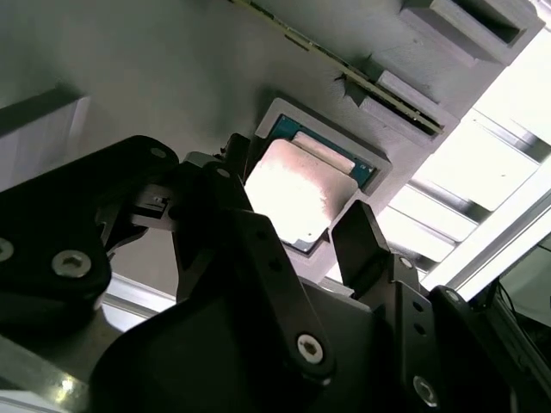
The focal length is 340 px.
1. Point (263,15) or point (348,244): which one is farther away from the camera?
point (348,244)
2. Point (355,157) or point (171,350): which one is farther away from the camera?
point (355,157)
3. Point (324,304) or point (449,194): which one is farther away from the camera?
point (449,194)
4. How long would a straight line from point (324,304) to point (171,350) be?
It's about 40 millimeters.
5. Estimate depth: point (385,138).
That's 148 millimeters.
